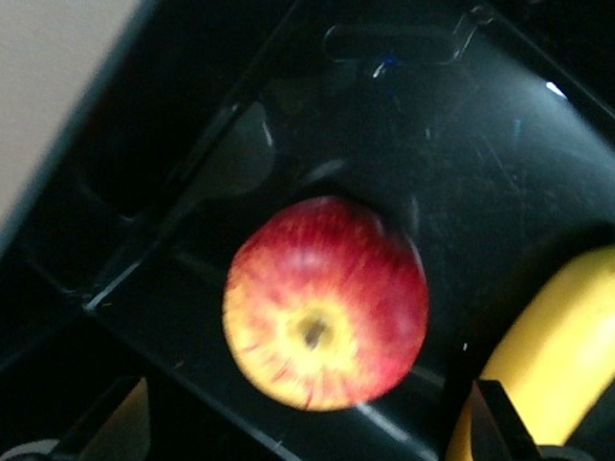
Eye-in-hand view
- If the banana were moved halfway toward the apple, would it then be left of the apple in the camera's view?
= no
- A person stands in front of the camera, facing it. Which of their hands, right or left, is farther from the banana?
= right
